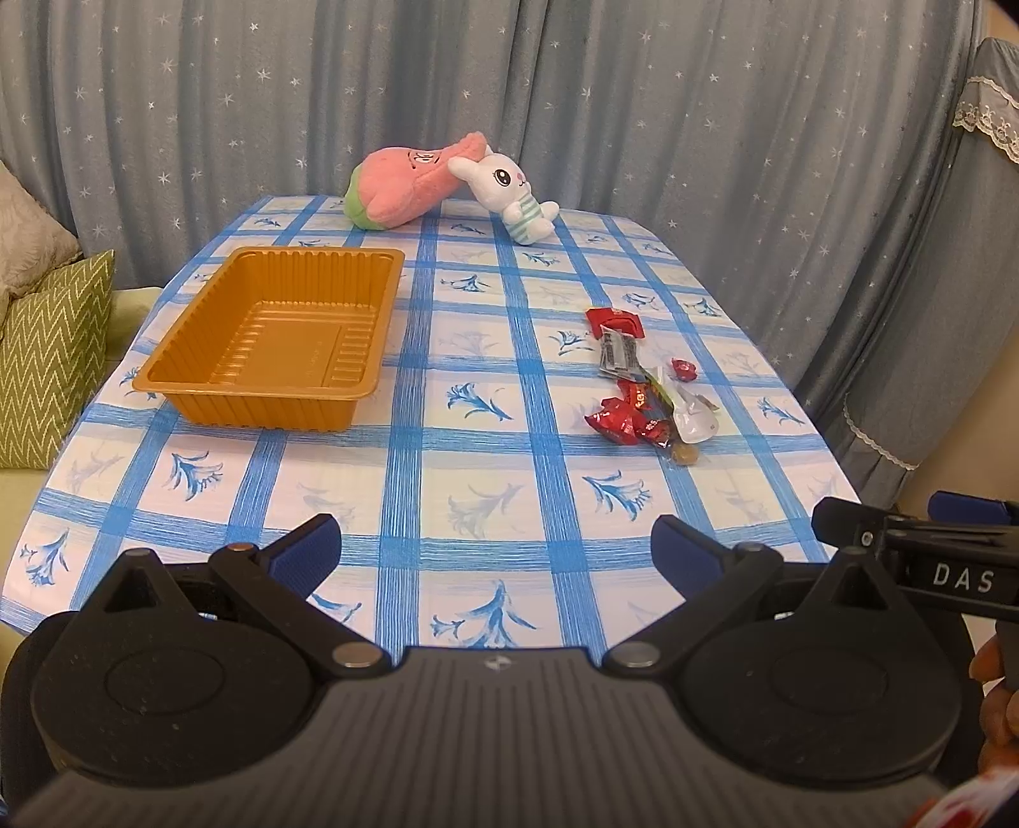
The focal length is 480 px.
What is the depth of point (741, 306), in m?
1.22
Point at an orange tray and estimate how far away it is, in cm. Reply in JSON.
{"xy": [281, 343], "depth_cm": 46.7}
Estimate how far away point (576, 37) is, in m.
0.70
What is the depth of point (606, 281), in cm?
66.8
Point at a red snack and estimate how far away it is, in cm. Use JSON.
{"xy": [621, 320], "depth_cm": 54.7}
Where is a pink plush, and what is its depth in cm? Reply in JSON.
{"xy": [398, 182], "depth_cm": 64.7}
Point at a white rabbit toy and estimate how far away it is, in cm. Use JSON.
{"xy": [497, 182], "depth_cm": 65.1}
